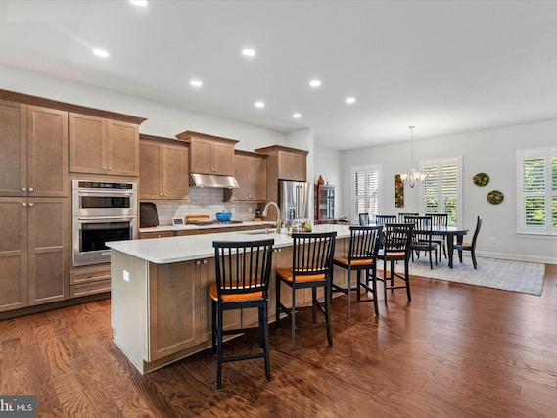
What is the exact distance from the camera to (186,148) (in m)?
5.25

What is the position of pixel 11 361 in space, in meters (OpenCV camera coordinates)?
(-2.18, 1.24, 2.48)

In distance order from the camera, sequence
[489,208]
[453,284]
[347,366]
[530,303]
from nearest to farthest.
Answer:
[347,366]
[530,303]
[453,284]
[489,208]

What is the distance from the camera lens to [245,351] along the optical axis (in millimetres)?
2607

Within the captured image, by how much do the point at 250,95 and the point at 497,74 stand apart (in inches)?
139

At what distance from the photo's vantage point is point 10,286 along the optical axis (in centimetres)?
343

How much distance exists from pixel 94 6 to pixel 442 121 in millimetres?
6285

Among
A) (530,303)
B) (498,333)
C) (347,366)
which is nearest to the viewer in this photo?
(347,366)

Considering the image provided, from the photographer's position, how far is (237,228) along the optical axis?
562 cm

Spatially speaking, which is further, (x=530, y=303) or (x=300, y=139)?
(x=300, y=139)

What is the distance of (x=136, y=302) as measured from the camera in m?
2.36

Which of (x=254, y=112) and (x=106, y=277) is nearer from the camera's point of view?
(x=106, y=277)

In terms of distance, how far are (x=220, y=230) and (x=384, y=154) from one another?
5.58 metres

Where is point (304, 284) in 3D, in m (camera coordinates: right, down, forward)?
(0.24, 0.67, 2.68)

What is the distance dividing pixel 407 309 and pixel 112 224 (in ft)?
13.0

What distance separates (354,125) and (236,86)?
3168 mm

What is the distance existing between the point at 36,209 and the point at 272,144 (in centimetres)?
478

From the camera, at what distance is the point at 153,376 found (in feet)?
7.42

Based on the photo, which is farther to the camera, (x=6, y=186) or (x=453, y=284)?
(x=453, y=284)

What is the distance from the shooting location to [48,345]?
2.79m

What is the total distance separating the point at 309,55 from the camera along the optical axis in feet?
11.7

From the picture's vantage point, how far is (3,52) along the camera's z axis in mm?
3577

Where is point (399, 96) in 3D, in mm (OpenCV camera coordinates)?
(1977, -1833, 4891)
